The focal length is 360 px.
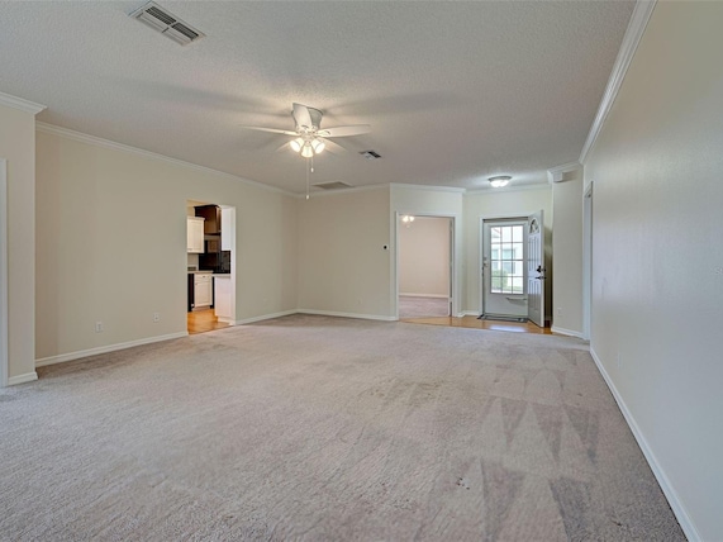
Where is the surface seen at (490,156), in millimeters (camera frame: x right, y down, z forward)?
(1801, -1604, 5107)

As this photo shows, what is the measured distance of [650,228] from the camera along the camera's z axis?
6.96 ft

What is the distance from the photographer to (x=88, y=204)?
4332 millimetres

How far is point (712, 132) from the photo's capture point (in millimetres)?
1392

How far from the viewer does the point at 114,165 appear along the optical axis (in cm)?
459

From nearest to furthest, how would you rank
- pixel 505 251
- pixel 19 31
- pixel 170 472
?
pixel 170 472
pixel 19 31
pixel 505 251

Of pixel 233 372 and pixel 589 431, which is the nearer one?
pixel 589 431

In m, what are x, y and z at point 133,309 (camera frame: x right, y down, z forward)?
(-3.07, 0.52, 4.82)

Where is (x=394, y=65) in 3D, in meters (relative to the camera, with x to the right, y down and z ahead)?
(0.25, -1.55, 2.74)

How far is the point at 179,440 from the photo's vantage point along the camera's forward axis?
2.32 meters

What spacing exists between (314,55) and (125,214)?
11.8ft

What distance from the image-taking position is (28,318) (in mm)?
3455

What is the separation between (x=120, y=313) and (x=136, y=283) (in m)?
0.44

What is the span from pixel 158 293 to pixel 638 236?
547 centimetres

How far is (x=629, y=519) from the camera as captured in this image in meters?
1.65

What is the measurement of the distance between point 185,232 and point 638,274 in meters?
5.52

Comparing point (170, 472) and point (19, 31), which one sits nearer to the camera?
point (170, 472)

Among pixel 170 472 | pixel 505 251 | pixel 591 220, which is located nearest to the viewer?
pixel 170 472

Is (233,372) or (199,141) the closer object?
(233,372)

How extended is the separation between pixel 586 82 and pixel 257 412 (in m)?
3.77

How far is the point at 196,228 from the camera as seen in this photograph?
27.5ft

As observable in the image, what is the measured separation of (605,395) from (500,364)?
1.08 m

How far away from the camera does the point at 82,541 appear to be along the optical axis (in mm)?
1479
